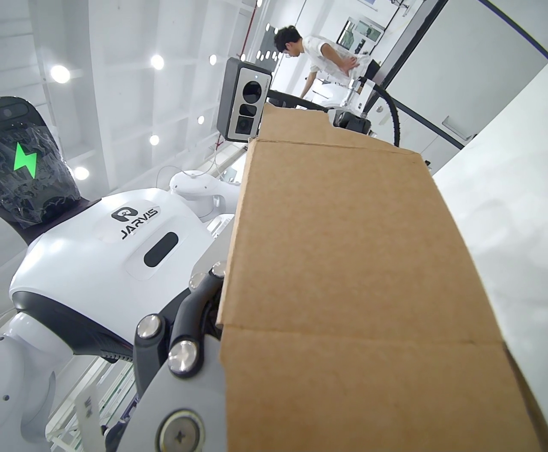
What is the distance between the camera and the carton located at [343, 279] (inches)? Just the number.
2.5
What is the distance between the camera and the surface at [122, 380] (inches)? Just the number.
164.9
What is the distance between the camera and the surface at [143, 355] (inches)? Just the number.
2.6
What is the distance between the camera and the surface at [241, 117] (inches)? Just the number.
7.5
What is the distance between the camera and the surface at [43, 233] (inches)? Just the number.
12.6
What is the distance between the camera and the surface at [285, 165] (inches)? Just the number.
3.6
